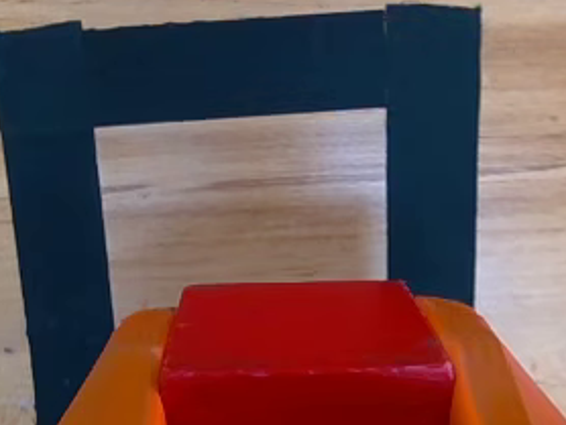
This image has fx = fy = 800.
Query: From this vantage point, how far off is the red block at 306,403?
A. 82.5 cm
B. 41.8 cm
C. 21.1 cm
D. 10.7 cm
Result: D. 10.7 cm
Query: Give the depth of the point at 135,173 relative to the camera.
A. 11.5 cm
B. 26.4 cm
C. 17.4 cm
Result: C. 17.4 cm
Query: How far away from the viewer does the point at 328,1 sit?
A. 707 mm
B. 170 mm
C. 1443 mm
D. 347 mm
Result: B. 170 mm
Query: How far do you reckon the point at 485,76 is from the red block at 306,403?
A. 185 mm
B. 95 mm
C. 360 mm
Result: B. 95 mm
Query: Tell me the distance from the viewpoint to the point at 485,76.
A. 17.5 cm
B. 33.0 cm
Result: A. 17.5 cm
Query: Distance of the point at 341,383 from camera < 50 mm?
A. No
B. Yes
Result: A. No
